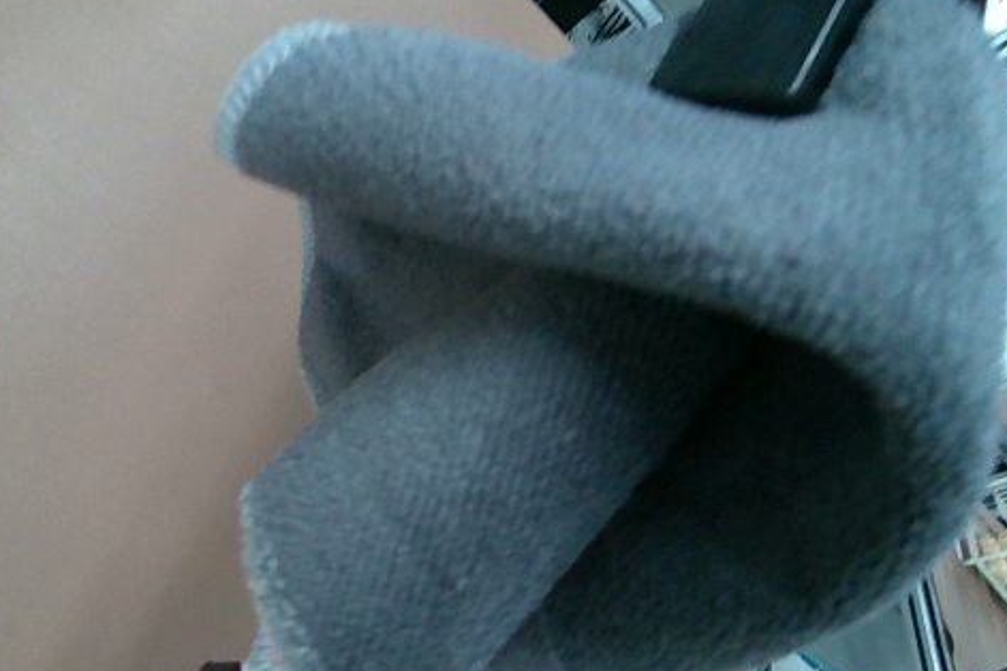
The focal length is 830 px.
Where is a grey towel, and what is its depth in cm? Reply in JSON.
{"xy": [625, 368], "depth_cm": 12.0}
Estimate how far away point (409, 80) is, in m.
0.117
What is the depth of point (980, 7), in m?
0.140
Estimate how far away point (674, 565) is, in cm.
13.2
